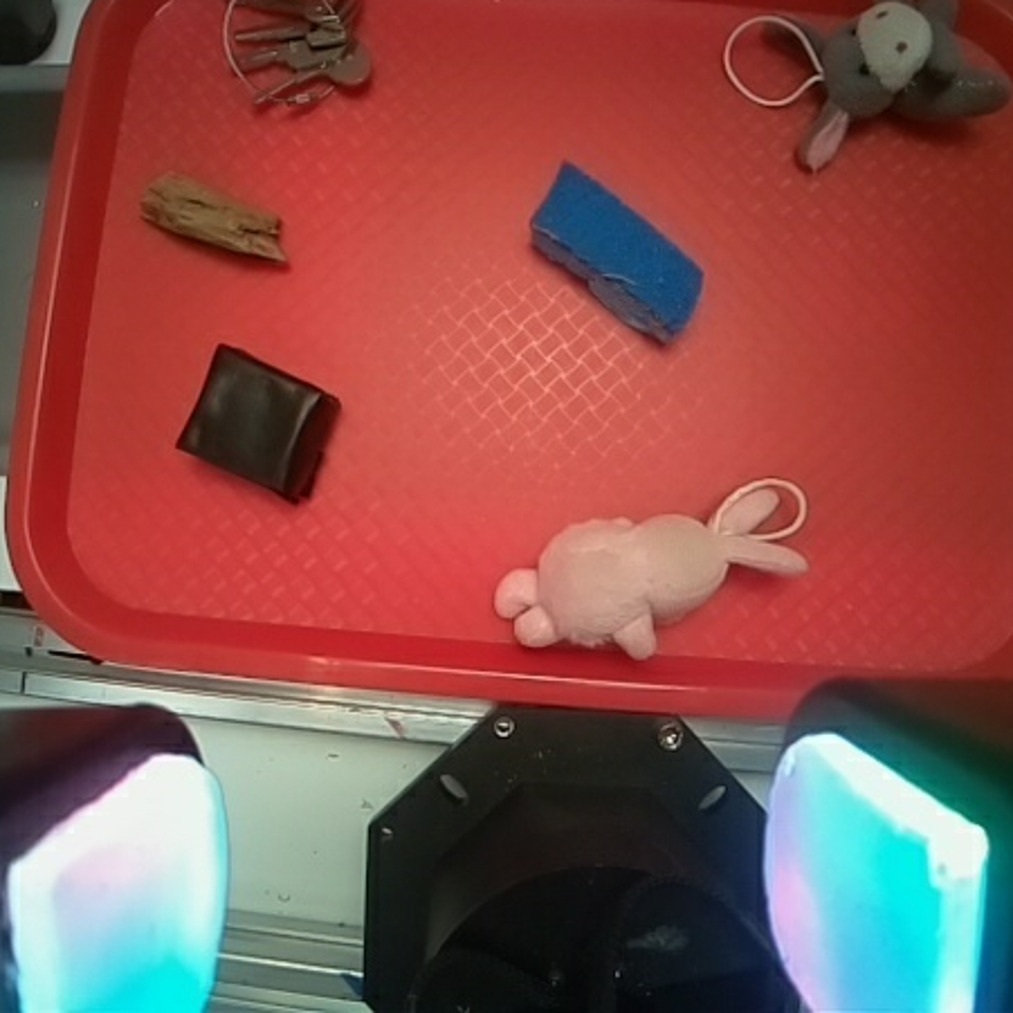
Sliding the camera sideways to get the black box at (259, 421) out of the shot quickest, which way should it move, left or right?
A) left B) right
B
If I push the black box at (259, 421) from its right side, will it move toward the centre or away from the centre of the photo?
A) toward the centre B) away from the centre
B
